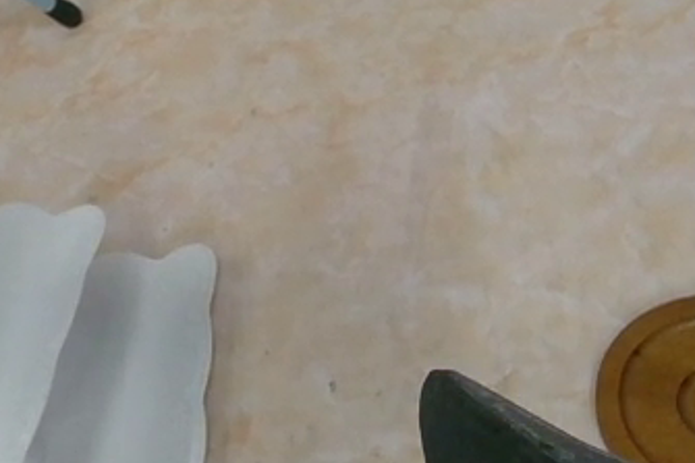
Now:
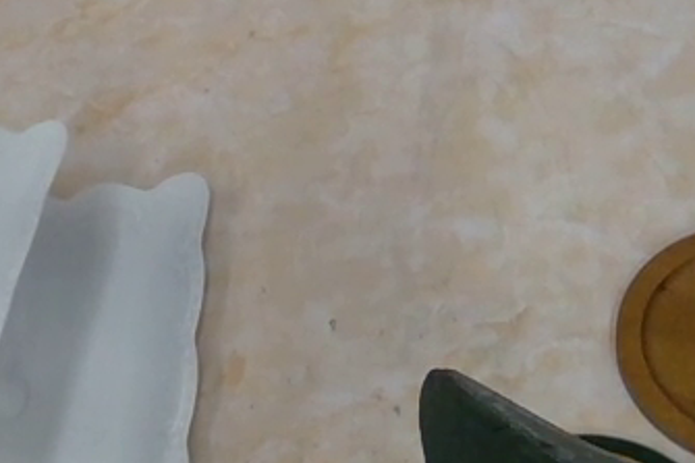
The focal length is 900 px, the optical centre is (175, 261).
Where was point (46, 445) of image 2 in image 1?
out of view
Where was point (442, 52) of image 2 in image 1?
[431, 131]
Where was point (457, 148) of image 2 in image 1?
[446, 221]
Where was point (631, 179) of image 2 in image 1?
[607, 251]
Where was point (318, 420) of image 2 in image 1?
out of view
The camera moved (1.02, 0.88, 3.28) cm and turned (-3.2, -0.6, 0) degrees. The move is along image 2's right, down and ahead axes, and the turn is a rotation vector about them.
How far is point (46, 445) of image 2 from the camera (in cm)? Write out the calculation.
Match in image 1: out of view, so can't triangulate
Depth by eye ≈ 49.3 cm
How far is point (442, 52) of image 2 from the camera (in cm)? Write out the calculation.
Match in image 1: (431, 131)
Lens distortion: small
With the camera's turn undone = (431, 131) rotated by (3.2, 0.6, 0) degrees = (444, 79)
Parallax in y = 79 − 52 = 27 px
Pixels from centre = 79 − 261 = -182 px
Depth = (focal length × move down − pixels from centre × move ahead) ÷ parallax = (900 × 0.88 − (-182) × 3.28) ÷ 27 = (792 − (-596.96)) ÷ 27 = 1388.96 ÷ 27 = 51.4 cm
